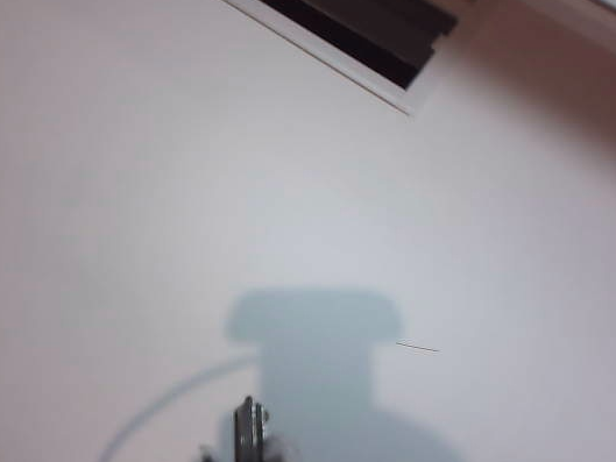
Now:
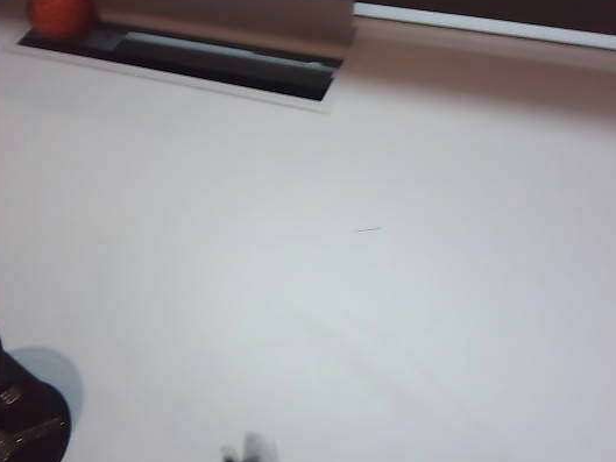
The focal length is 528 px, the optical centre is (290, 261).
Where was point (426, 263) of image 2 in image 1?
[485, 425]
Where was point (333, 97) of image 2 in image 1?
[426, 87]
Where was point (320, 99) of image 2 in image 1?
[406, 86]
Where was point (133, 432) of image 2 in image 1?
out of view
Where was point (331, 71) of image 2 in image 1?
[435, 37]
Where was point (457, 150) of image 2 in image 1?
[578, 240]
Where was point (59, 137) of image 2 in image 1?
[11, 33]
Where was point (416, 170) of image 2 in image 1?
[511, 257]
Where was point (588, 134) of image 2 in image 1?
out of view
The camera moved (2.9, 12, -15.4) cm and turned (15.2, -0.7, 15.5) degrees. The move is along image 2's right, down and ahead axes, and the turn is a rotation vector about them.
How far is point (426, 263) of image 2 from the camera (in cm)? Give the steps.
In image 1: (485, 425)
Lens distortion: small
Without the rotation = (485, 425) rotated by (-15.2, 0.7, -15.5) degrees = (577, 526)
Disparity in y = 526 - 263 = 263 px
Pixels from centre = 526 - 261 = 265 px
Depth = (focal length * move down - pixels from centre * move ahead) / disparity = (528 * 12 - 265 * (-15.4)) / 263 = (6336 - (-4081)) / 263 = 10417 / 263 = 39.6 cm
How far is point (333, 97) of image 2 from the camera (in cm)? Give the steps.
In image 1: (426, 87)
Lens distortion: small
Without the rotation = (426, 87) rotated by (-15.2, 0.7, -15.5) degrees = (394, 202)
Disparity in y = 202 - 97 = 105 px
Pixels from centre = 202 - 261 = -59 px
Depth = (focal length * move down - pixels from centre * move ahead) / disparity = (528 * 12 - (-59) * (-15.4)) / 105 = (6336 - 908.6) / 105 = 5427.4 / 105 = 51.7 cm
